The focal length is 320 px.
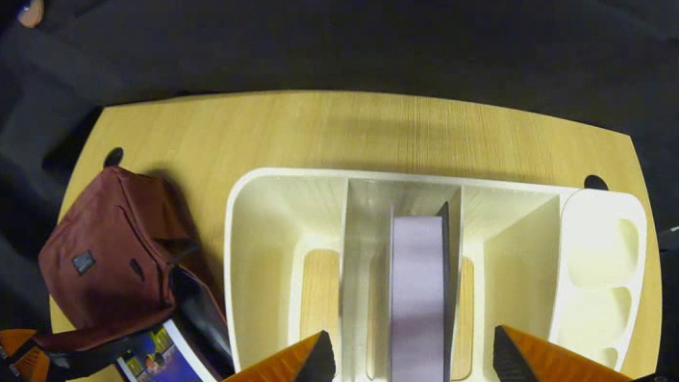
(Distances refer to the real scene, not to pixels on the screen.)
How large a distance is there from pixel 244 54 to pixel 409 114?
9.87 inches

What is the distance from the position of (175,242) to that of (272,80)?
27.5 centimetres

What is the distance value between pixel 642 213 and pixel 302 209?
30.9cm

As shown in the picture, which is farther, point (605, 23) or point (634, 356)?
point (634, 356)

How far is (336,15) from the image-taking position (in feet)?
0.814

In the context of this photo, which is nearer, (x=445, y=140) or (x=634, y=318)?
(x=634, y=318)

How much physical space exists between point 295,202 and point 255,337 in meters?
0.140

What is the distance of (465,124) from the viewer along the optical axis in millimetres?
419

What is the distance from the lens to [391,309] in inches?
5.35

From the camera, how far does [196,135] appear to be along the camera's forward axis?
1.509 feet

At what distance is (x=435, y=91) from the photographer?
0.402 m

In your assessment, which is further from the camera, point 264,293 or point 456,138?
point 456,138

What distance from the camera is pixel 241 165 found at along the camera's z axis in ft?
1.408

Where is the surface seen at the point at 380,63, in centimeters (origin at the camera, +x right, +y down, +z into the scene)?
(4.2, -17.3, 33.7)

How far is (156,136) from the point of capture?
0.472 metres

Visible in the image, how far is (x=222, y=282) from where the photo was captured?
363 mm

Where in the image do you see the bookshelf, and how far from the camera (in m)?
(264, 243), 0.278 m

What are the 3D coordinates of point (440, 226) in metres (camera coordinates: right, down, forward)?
(0.050, 0.020, 0.147)
